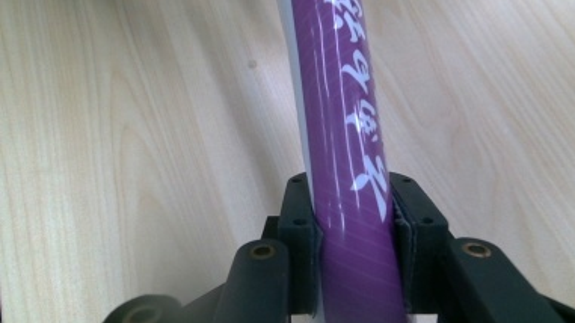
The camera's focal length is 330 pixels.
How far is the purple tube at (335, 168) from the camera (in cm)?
8.2
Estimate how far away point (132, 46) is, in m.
0.205
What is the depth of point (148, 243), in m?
0.164
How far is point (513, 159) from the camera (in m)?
0.194
